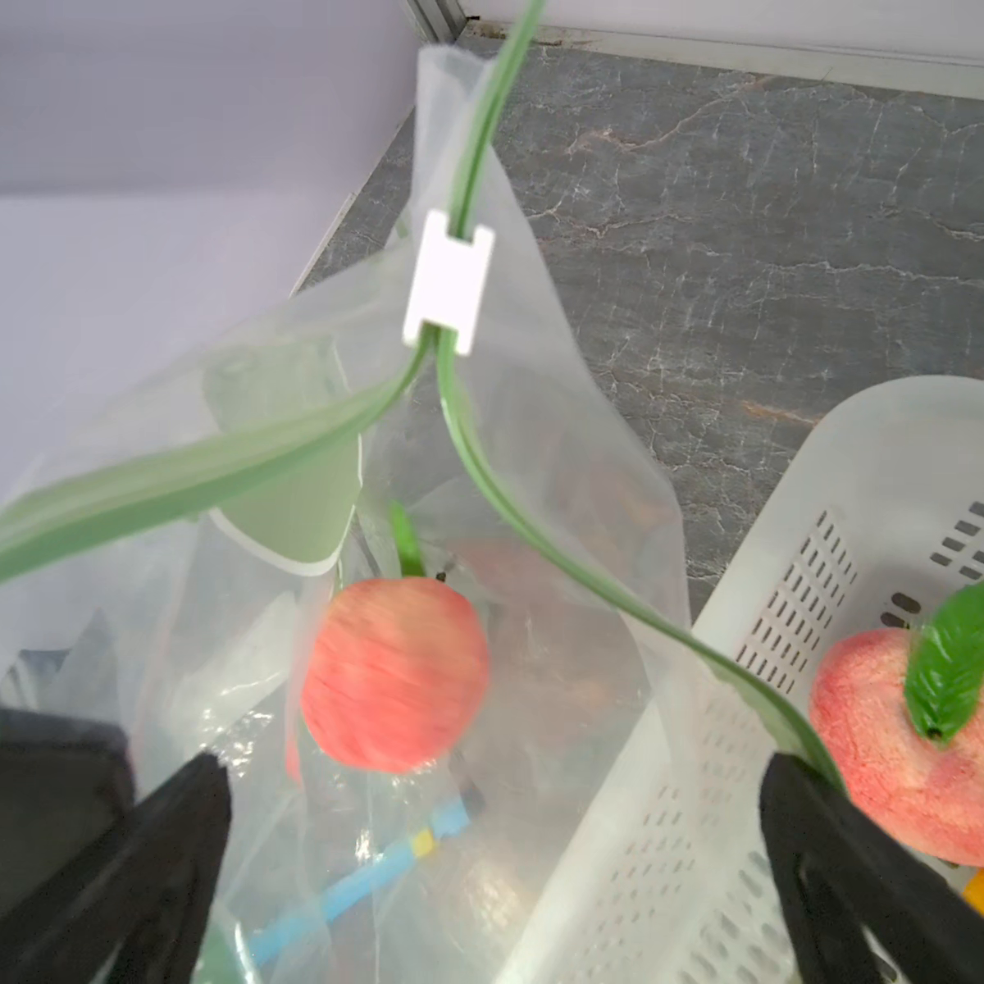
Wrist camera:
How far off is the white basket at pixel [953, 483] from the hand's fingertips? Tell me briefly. 19.5 cm in a straight line.
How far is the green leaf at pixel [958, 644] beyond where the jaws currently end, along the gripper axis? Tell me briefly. Around 7.6 cm to go.
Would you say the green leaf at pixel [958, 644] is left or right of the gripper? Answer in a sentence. I'm going with right.
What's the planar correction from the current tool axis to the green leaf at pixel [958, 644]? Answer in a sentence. It's 15.0 cm right and 3.7 cm down.
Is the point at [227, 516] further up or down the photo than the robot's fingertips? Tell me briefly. In the photo, the point at [227, 516] appears further up.
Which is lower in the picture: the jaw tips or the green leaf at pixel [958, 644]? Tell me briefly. The jaw tips are lower in the picture.
